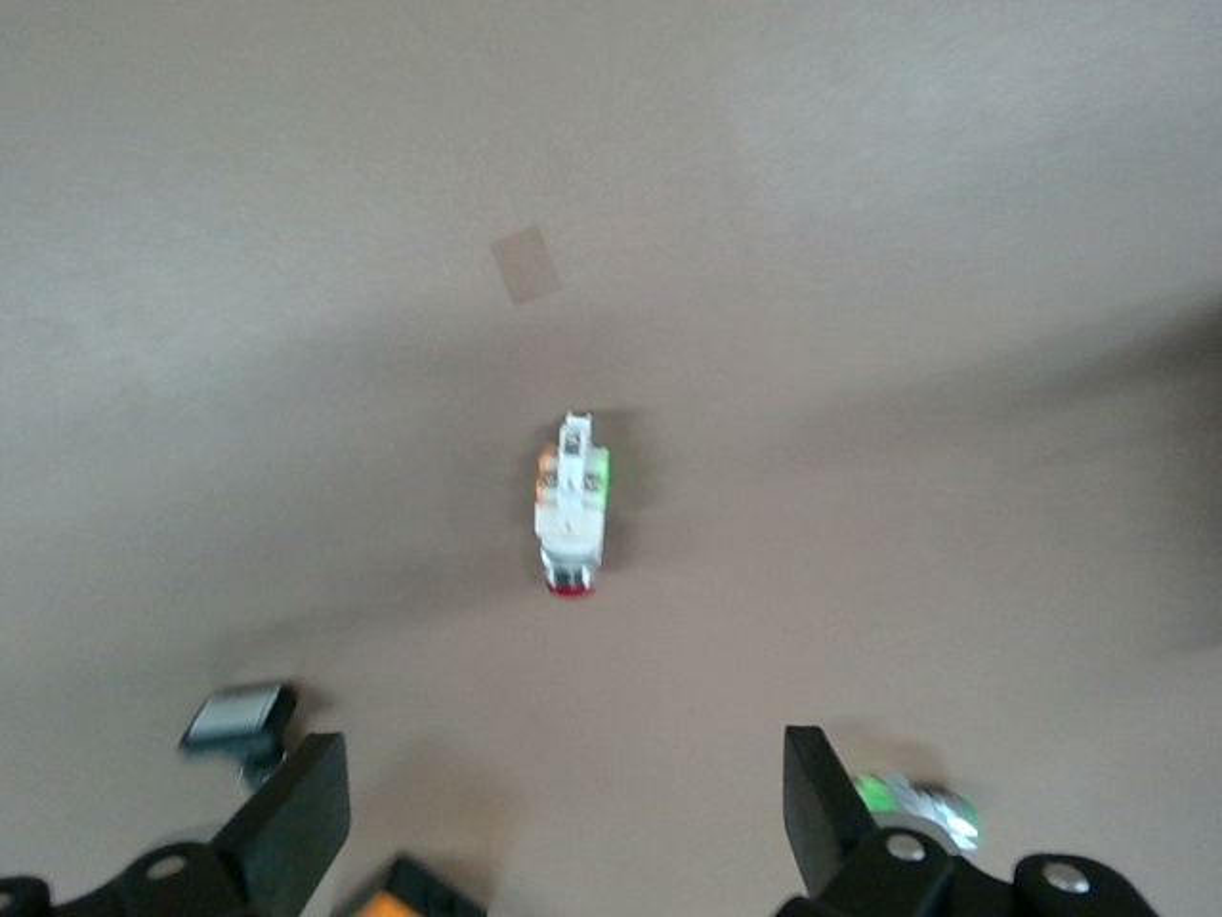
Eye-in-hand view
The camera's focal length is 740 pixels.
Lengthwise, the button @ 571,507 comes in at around 85 mm.
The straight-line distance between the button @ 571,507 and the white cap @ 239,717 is 217 mm.
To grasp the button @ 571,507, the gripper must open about 31 mm.
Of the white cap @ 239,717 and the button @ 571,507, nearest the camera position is the button.
